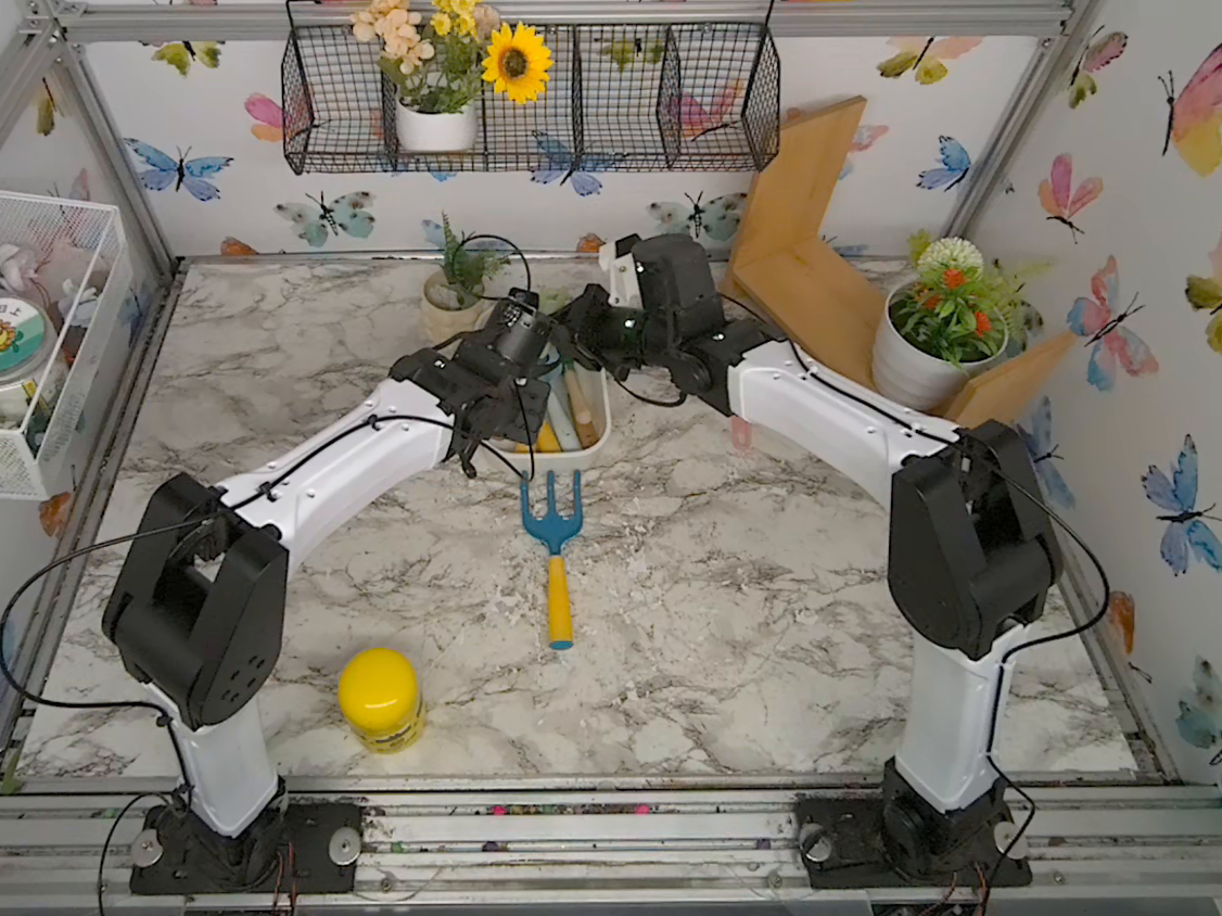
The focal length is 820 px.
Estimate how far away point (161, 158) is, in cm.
112.5
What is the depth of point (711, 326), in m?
0.743
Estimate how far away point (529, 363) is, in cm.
71.4
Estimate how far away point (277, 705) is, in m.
0.838
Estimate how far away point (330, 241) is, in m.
1.250
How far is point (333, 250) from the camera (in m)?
1.255
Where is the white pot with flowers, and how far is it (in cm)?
(434, 59), 88.1 cm
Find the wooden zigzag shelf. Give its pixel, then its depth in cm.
(826, 300), 108.9 cm
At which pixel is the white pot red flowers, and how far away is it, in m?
(956, 316), 0.841 m
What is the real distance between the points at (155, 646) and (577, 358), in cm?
47.8
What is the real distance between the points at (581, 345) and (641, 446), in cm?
27.8
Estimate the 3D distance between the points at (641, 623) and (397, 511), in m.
0.309
